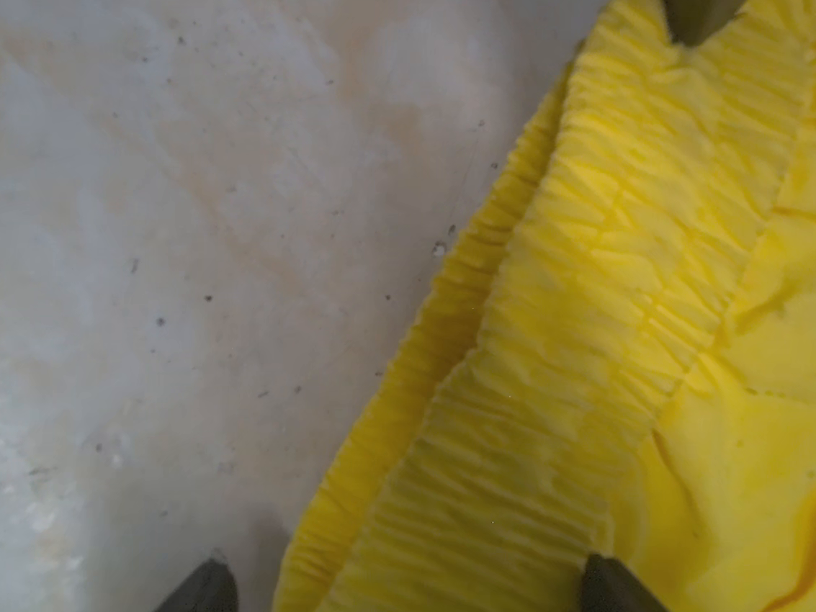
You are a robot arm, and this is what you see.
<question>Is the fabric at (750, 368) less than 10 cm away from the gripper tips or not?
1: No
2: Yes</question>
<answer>2: Yes</answer>
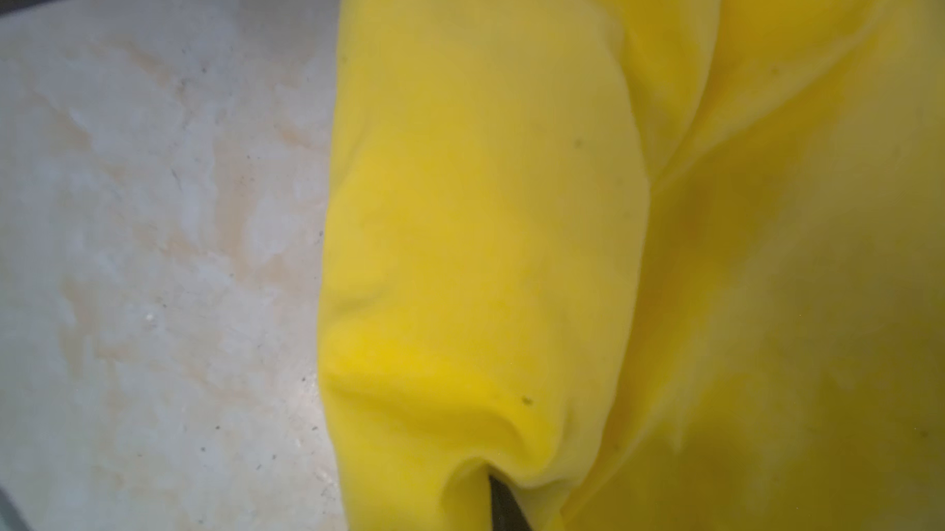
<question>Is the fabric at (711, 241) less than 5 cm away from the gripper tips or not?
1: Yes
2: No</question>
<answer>2: No</answer>
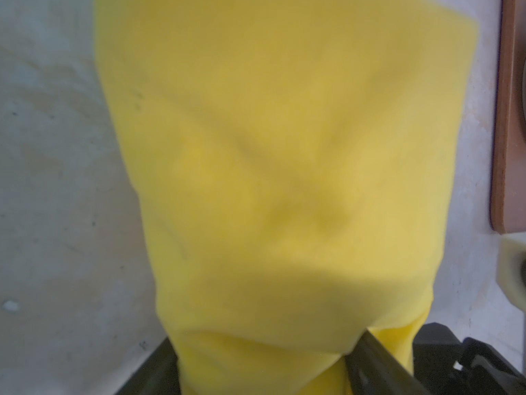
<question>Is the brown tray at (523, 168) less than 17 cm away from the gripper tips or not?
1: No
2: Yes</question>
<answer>1: No</answer>
